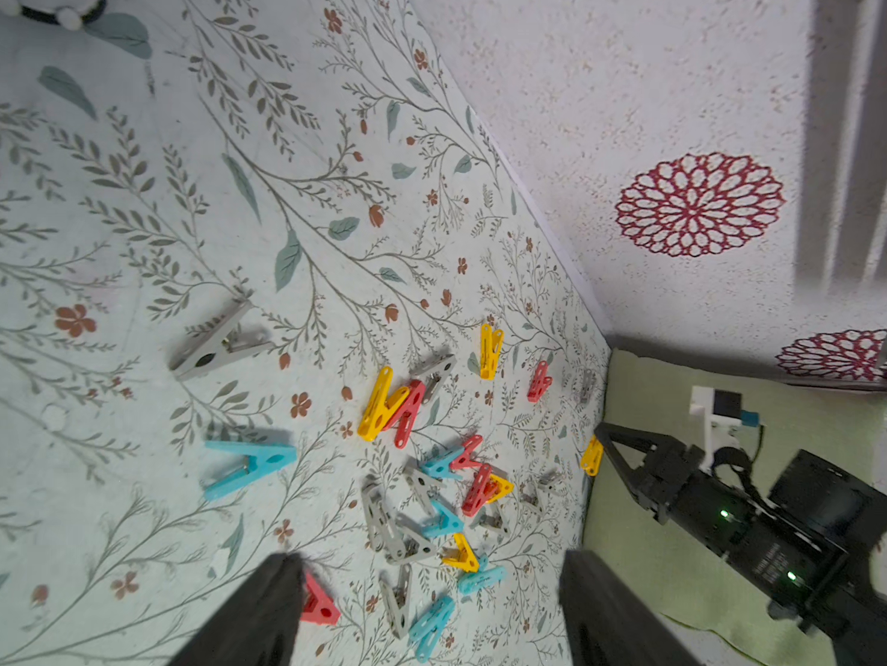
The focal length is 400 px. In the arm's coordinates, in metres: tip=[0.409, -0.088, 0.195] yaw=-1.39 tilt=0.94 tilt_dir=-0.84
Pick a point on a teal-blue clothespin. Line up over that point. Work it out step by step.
Teal-blue clothespin: at (267, 459)
Going straight down, the gripper lands at: (175, 435)
Offset right in the image ≈ 0.045 m
Offset up in the image ≈ -0.020 m
Image right, in the arm's axes = (cos(yaw), sin(yaw)) = (cos(-1.39), sin(-1.39)) = (0.180, -0.984)
Image up, in the arm's axes = (-sin(yaw), cos(yaw)) = (0.984, 0.180)
Move = offset right × image right + offset up × image up = 0.045 × (0.180, -0.984) + (-0.020) × (0.984, 0.180) = (-0.012, -0.048) m
New position = tip + move = (0.409, -0.088) + (-0.012, -0.048) = (0.397, -0.136) m
Length of the move = √((-0.012)² + (-0.048)²) = 0.049 m
Lined up already (within 0.02 m)? 0.049 ≥ 0.02, so no
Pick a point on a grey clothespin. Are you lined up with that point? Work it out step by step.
Grey clothespin: at (211, 353)
Going straight down, the gripper lands at: (175, 435)
Offset right in the image ≈ 0.015 m
Offset up in the image ≈ 0.041 m
Image right, in the arm's axes = (cos(yaw), sin(yaw)) = (cos(-1.39), sin(-1.39)) = (0.180, -0.984)
Image up, in the arm's axes = (-sin(yaw), cos(yaw)) = (0.984, 0.180)
Move = offset right × image right + offset up × image up = 0.015 × (0.180, -0.984) + 0.041 × (0.984, 0.180) = (0.043, -0.007) m
New position = tip + move = (0.409, -0.088) + (0.043, -0.007) = (0.452, -0.095) m
Length of the move = √(0.043² + (-0.007)²) = 0.044 m
Lined up (within 0.02 m)? 0.044 ≥ 0.02, so no
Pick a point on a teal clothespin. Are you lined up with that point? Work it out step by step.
Teal clothespin: at (428, 629)
Going straight down, the gripper lands at: (175, 435)
Offset right in the image ≈ 0.196 m
Offset up in the image ≈ -0.208 m
Image right, in the arm's axes = (cos(yaw), sin(yaw)) = (cos(-1.39), sin(-1.39)) = (0.180, -0.984)
Image up, in the arm's axes = (-sin(yaw), cos(yaw)) = (0.984, 0.180)
Move = offset right × image right + offset up × image up = 0.196 × (0.180, -0.984) + (-0.208) × (0.984, 0.180) = (-0.169, -0.230) m
New position = tip + move = (0.409, -0.088) + (-0.169, -0.230) = (0.240, -0.318) m
Length of the move = √((-0.169)² + (-0.230)²) = 0.285 m
Lined up (within 0.02 m)? 0.285 ≥ 0.02, so no
